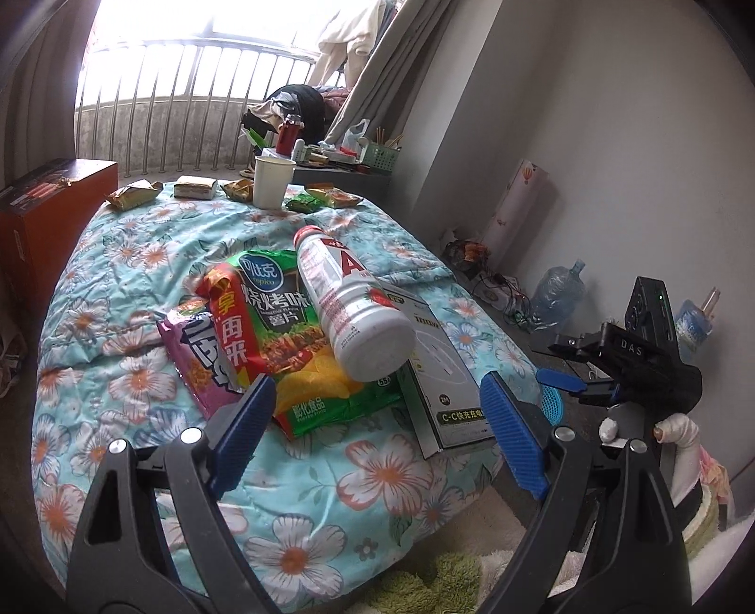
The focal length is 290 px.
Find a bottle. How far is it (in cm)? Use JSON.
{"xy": [371, 335], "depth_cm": 20.1}
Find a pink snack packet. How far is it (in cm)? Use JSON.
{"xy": [187, 329], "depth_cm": 20.7}
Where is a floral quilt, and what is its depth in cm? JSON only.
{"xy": [326, 508], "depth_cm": 15.5}
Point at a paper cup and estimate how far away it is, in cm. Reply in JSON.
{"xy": [273, 173], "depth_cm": 41.1}
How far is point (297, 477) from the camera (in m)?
0.171
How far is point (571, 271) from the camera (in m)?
1.320
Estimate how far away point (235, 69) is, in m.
1.411
